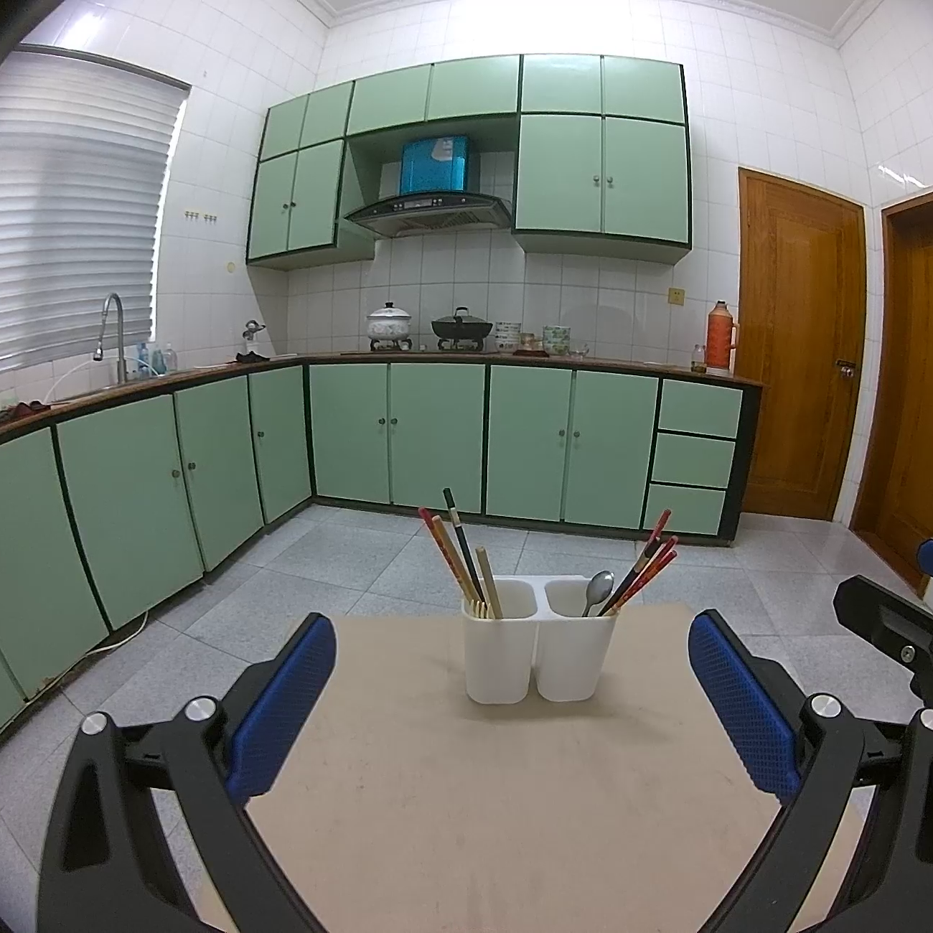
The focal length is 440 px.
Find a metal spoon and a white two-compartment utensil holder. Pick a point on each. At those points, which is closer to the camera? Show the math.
Metal spoon: pixel (601, 584), depth ≈ 43.7 cm
White two-compartment utensil holder: pixel (541, 626), depth ≈ 39.0 cm
Depths: 39.0 < 43.7
Closer to the camera: white two-compartment utensil holder
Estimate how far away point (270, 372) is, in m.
1.70
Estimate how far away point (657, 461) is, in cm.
182.3
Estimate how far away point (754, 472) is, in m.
2.27
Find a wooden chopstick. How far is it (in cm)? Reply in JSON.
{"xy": [497, 613], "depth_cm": 38.3}
